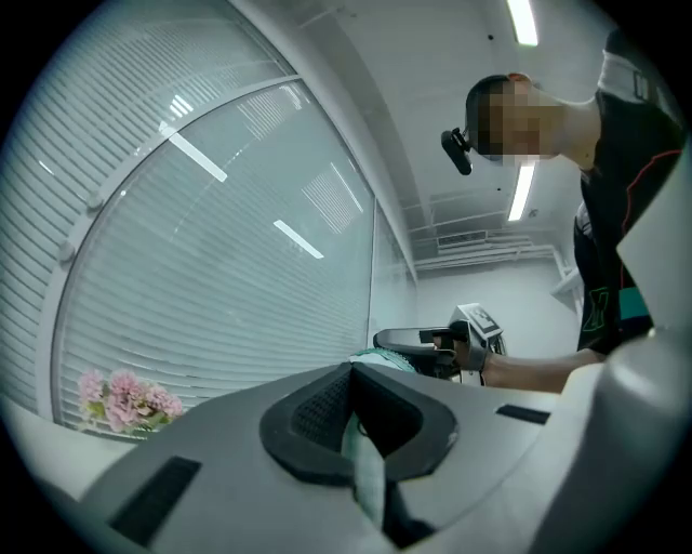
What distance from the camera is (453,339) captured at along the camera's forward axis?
0.20 m

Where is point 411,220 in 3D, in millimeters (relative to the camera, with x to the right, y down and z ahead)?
(1183, -1137, 2915)

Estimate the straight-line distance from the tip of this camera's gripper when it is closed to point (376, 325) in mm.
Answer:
998

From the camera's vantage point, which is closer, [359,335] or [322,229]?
[322,229]

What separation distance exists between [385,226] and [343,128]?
96.5 cm

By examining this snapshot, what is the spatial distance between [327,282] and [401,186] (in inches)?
96.44

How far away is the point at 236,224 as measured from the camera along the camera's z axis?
367 millimetres

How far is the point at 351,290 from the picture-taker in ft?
2.78

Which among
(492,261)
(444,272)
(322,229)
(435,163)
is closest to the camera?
(322,229)

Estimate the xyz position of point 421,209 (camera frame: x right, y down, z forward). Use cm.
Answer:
(127.1, -124.9, 263.9)

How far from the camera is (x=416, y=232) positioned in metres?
3.16

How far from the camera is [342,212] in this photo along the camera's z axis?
2.856 feet

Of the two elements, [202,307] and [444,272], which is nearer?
[202,307]

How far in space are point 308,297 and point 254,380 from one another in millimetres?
317

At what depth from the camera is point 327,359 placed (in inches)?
23.97

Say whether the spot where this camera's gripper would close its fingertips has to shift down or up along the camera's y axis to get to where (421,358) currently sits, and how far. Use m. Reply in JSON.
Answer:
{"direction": "down", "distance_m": 0.056}

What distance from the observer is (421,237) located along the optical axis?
10.770 feet

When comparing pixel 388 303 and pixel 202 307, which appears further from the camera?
pixel 388 303

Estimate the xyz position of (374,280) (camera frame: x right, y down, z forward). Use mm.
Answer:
(175, 8, 1124)

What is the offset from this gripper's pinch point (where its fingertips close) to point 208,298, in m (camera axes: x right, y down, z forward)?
(-0.319, -0.013, 0.184)

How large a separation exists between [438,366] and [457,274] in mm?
3577

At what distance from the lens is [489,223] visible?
254.2cm

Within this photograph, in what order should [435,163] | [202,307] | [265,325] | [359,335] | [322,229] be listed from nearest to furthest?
[202,307], [265,325], [322,229], [359,335], [435,163]

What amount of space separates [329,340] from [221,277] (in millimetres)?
457

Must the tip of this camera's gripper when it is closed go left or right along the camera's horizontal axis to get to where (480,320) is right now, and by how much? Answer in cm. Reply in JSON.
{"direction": "right", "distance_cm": 18.3}

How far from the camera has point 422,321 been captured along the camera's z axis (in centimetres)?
297.9

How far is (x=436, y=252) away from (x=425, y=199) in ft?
4.19
